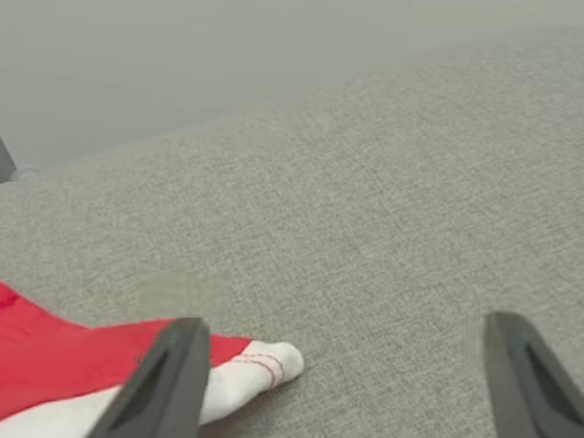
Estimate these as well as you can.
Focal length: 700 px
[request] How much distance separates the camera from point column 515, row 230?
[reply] 266 millimeters
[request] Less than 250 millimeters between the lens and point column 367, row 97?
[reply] no
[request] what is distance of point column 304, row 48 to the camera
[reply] 746 millimeters
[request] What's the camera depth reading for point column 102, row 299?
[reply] 275 millimeters
